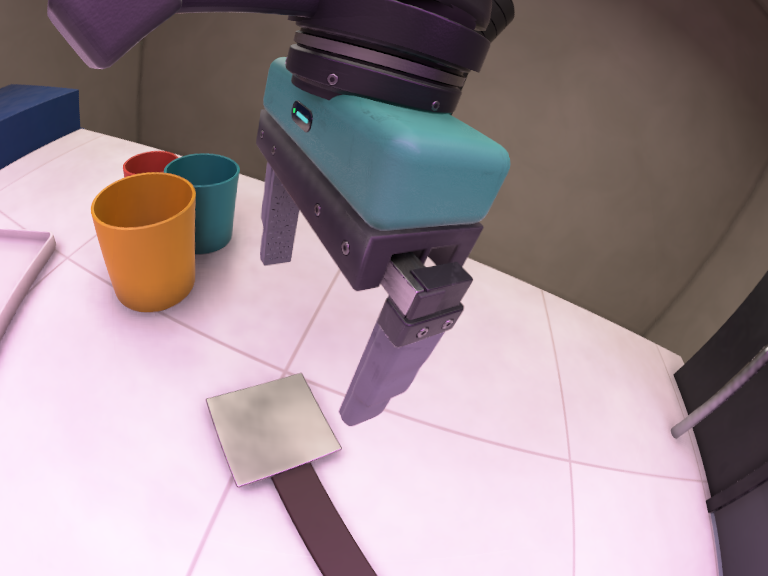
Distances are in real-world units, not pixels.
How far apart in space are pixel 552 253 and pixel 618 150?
0.795 meters

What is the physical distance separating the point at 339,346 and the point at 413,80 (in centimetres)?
27.2

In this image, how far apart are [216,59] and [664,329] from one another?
3684 mm

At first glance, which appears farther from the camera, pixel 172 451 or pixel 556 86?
pixel 556 86

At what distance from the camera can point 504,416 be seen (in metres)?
0.319

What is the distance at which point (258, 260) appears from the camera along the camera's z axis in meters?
0.380

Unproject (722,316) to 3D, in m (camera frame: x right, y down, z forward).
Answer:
(2.201, 0.185, 1.479)

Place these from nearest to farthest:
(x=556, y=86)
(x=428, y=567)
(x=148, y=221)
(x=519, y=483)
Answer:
(x=428, y=567) → (x=519, y=483) → (x=148, y=221) → (x=556, y=86)

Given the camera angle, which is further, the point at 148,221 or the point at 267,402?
the point at 148,221

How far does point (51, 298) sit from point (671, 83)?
246.6cm

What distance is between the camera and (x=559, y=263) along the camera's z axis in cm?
209.0

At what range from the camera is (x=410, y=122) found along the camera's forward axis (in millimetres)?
80

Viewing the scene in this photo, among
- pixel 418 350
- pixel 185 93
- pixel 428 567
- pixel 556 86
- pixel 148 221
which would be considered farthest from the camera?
pixel 185 93

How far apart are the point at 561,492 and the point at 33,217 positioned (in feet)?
2.374

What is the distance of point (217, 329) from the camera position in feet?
0.968

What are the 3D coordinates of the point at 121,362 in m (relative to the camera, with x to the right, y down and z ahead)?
(-0.226, 0.064, 0.233)

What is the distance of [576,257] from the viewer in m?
2.032

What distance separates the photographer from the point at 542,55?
4.532 ft

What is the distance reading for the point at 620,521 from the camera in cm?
24.5

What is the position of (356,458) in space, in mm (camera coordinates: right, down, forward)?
(-22, 133, 248)

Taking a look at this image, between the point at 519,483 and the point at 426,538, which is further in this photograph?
the point at 519,483

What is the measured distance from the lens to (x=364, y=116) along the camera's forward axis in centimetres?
8.1

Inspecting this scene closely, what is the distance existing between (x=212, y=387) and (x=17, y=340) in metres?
0.218
